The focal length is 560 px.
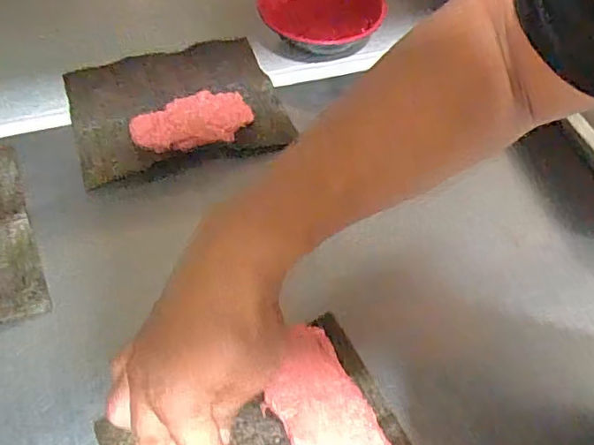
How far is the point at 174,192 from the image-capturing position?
0.486m

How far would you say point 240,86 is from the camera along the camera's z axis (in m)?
0.569

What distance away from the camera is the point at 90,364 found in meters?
0.401

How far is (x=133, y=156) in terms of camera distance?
0.506m

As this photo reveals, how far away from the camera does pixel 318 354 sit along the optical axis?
0.395 metres

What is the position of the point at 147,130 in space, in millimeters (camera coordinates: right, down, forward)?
(-138, -85, 512)

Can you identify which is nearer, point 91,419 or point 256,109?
point 91,419

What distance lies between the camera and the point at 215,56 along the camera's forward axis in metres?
0.596

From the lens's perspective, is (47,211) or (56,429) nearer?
(56,429)

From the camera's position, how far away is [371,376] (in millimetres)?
402

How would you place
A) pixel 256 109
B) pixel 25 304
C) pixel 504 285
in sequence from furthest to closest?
pixel 256 109 → pixel 504 285 → pixel 25 304

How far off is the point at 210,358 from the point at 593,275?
342 mm

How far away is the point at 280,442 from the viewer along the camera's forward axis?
1.219 feet

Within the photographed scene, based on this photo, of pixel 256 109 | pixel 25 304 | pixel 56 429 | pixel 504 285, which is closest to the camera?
pixel 56 429

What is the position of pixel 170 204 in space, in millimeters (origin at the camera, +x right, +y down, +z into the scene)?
(-109, -16, 476)

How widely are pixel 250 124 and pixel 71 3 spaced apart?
47.6cm

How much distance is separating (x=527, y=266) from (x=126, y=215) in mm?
343

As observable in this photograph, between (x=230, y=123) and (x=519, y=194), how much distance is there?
27.2 centimetres

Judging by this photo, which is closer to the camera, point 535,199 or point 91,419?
point 91,419

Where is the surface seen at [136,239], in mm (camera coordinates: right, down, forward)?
(-131, 14, 454)

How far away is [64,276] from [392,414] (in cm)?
27.0

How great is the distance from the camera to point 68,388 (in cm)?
38.9

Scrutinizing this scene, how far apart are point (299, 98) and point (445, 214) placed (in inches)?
7.54
